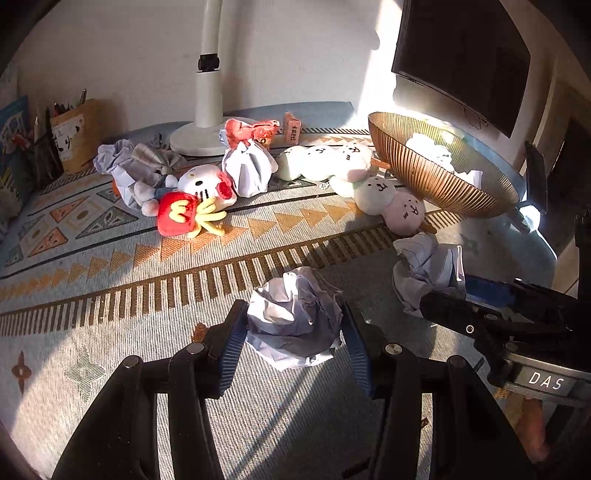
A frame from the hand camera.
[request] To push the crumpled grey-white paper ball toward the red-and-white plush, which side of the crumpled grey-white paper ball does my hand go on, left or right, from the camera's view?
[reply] right
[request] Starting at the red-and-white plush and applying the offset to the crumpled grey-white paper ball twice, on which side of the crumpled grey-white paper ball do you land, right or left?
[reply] right
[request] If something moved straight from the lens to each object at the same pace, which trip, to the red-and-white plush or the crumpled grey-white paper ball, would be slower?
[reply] the red-and-white plush
